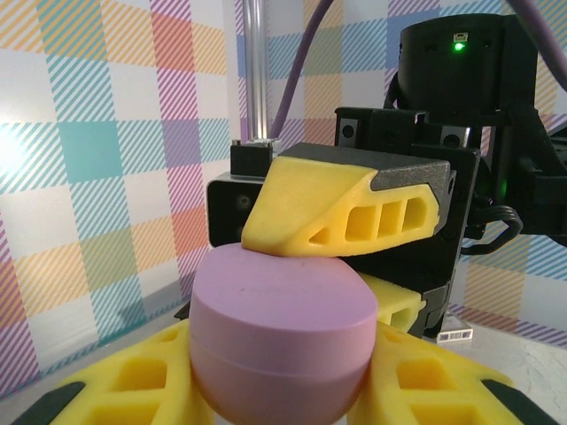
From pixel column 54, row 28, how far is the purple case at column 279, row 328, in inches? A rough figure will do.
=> 23 in.
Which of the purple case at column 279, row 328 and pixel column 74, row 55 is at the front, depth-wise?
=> The purple case at column 279, row 328.
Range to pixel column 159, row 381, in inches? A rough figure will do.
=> 3 in.
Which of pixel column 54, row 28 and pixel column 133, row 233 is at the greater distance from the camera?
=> Pixel column 133, row 233.
